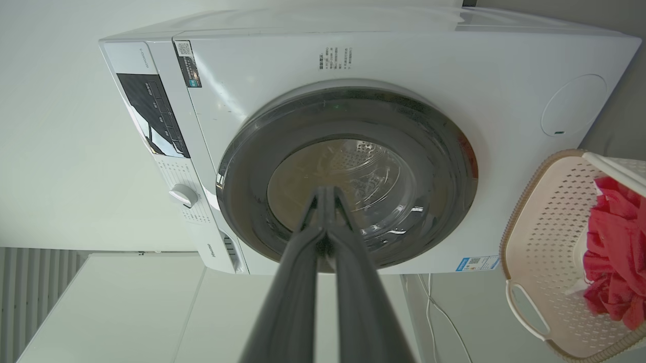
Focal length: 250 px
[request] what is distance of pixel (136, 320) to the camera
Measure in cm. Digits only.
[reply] 137.5
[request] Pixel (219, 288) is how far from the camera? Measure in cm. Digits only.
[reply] 148.2
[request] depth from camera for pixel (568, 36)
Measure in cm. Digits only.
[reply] 34.7
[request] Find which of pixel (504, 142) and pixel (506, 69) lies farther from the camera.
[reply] pixel (504, 142)
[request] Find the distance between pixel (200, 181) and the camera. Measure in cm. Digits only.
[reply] 50.8
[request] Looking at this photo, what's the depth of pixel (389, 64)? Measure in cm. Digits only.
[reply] 36.6
